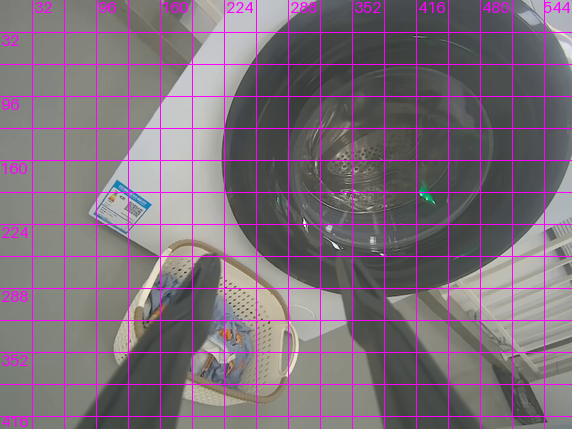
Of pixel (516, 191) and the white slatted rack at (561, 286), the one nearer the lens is pixel (516, 191).
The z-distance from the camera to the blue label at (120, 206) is 51 cm.
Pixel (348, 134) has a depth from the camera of 46 cm.
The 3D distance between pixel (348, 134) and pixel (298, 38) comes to 18 cm.
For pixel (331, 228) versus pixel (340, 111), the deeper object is pixel (331, 228).
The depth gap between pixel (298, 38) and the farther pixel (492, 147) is 9 cm.
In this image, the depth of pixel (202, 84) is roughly 37 cm.
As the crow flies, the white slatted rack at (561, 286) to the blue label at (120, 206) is 210 cm.
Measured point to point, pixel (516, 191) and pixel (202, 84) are 46 cm apart.
